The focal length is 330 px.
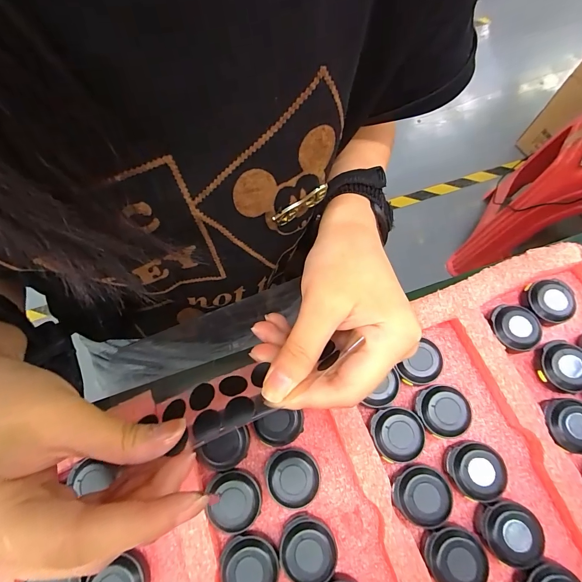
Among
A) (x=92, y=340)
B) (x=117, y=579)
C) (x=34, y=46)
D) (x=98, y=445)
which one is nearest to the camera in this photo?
(x=34, y=46)

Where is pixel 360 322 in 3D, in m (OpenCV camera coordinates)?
(0.032, 0.014, 0.152)

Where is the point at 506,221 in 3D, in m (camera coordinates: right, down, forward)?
(0.554, -0.178, 0.860)

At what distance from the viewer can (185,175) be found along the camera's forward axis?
5.94 inches

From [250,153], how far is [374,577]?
8.74 inches

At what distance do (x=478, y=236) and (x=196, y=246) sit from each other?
0.986 meters

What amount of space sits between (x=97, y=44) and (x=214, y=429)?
14.6 cm

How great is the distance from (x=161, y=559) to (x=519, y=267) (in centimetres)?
27.7

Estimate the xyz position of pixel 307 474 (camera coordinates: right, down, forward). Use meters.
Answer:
(0.008, 0.099, 0.178)

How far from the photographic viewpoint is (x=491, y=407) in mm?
202

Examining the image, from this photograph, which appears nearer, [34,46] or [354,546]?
[34,46]

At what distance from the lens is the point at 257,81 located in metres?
0.132

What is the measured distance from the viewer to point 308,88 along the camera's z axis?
0.139 metres

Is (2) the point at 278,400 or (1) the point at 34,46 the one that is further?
(2) the point at 278,400

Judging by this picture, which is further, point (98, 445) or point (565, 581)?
point (565, 581)

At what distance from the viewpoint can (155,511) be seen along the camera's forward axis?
0.359 ft

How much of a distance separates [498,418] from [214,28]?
0.789 ft

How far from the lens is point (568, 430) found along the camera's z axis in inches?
7.38

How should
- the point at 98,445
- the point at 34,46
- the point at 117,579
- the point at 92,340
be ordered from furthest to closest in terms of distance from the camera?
the point at 92,340, the point at 117,579, the point at 98,445, the point at 34,46

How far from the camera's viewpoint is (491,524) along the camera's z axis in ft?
0.570

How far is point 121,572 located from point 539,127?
1604mm

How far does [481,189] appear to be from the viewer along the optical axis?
128.8 cm

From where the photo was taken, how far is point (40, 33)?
0.093m
